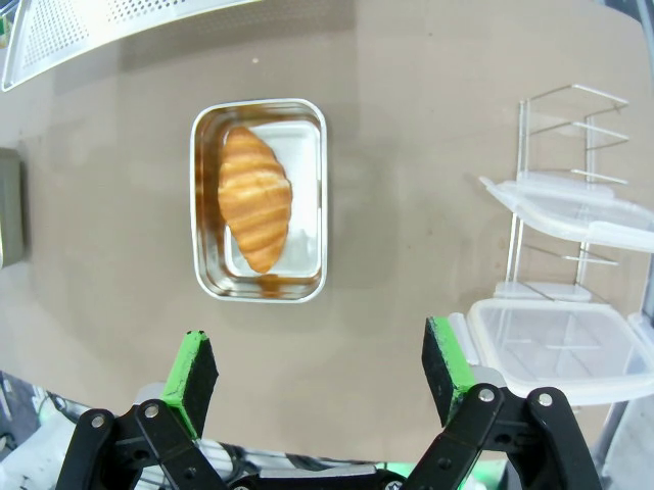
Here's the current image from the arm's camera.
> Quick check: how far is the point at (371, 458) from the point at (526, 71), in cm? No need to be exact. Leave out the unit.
49
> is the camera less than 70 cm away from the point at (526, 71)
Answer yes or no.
yes
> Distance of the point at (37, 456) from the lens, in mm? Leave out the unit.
508
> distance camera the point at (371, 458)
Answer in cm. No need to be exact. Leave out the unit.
42
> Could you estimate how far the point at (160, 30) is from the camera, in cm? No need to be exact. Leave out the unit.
36
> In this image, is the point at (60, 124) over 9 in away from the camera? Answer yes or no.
yes
